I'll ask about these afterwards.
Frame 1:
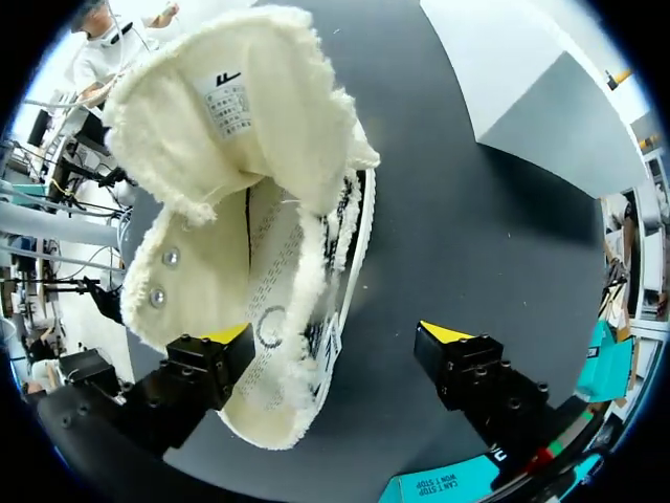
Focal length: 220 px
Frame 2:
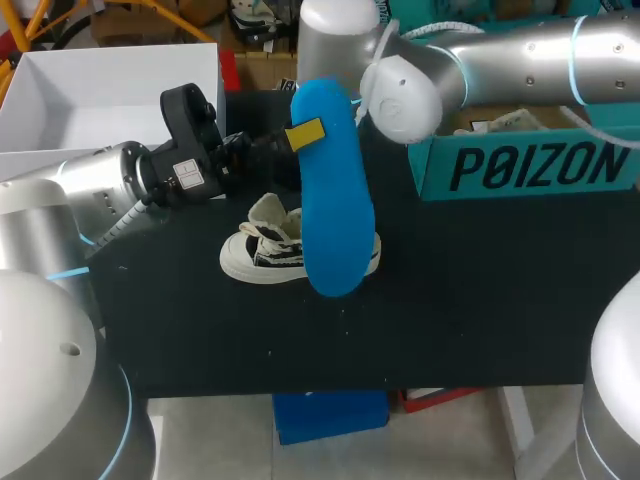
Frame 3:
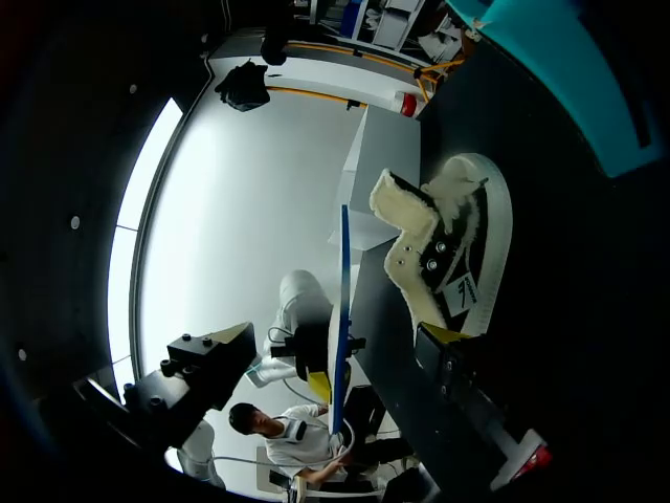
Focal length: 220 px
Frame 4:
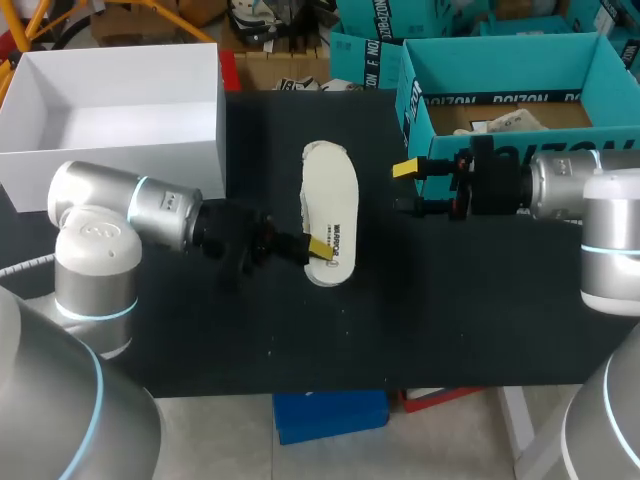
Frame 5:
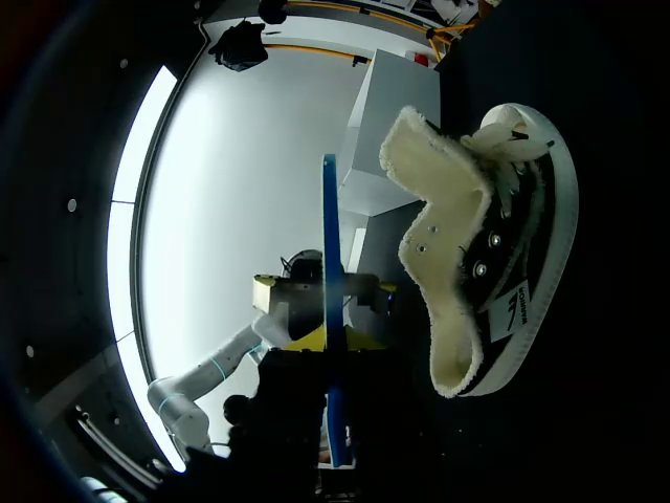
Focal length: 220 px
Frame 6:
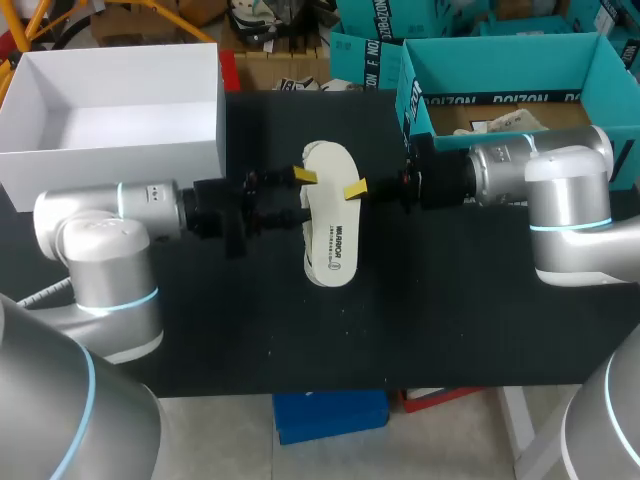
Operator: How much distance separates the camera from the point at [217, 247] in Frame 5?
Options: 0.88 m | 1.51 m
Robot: 1.51 m
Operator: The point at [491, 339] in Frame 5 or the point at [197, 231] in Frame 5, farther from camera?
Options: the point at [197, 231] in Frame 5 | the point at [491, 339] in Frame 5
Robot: the point at [197, 231] in Frame 5
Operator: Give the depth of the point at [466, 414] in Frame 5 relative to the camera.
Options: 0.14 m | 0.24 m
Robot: 0.14 m
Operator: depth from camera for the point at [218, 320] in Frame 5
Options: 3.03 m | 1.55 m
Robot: 1.55 m
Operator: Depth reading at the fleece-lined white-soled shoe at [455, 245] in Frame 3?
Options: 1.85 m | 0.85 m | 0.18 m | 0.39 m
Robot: 0.18 m
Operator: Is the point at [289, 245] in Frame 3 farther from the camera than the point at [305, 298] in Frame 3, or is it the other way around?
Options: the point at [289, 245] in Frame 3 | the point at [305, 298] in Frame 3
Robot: the point at [289, 245] in Frame 3
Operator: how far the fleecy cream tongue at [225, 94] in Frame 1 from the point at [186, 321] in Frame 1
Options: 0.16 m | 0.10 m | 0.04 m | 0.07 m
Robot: 0.10 m
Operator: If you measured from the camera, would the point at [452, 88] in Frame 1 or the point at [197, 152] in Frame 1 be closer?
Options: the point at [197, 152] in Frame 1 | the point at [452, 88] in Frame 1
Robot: the point at [197, 152] in Frame 1
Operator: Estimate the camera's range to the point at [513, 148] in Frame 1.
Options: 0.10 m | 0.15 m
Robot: 0.15 m
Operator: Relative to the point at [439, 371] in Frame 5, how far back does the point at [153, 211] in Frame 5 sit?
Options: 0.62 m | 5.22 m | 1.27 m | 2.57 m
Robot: 1.27 m
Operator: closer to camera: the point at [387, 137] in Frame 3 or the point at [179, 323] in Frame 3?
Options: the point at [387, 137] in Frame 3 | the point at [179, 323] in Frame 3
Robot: the point at [387, 137] in Frame 3
